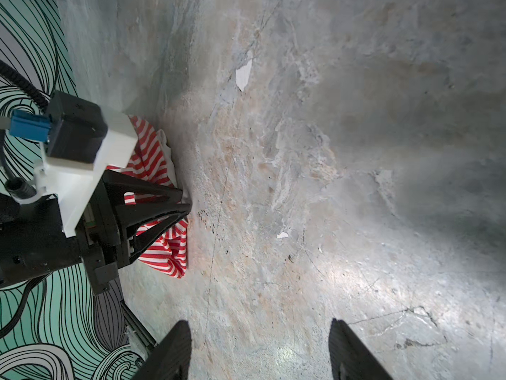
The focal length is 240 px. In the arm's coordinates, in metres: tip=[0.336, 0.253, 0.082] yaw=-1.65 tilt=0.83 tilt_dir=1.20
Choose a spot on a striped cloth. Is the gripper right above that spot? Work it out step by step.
Striped cloth: at (148, 166)
Going straight down, the gripper lands at: (345, 262)
Gap right in the image ≈ -0.214 m
Gap up in the image ≈ 0.035 m
Image right, in the arm's axes = (cos(yaw), sin(yaw)) = (cos(-1.65), sin(-1.65)) = (-0.079, -0.997)
Image up, in the arm's axes = (-sin(yaw), cos(yaw)) = (0.997, -0.079)
Move = gap right × image right + gap up × image up = -0.214 × (-0.079, -0.997) + 0.035 × (0.997, -0.079) = (0.052, 0.211) m
Target = tip + move = (0.336, 0.253) + (0.052, 0.211) = (0.388, 0.464) m
Distance to move = √(0.052² + 0.211²) = 0.217 m
Lined up (within 0.02 m)? 0.217 ≥ 0.02, so no
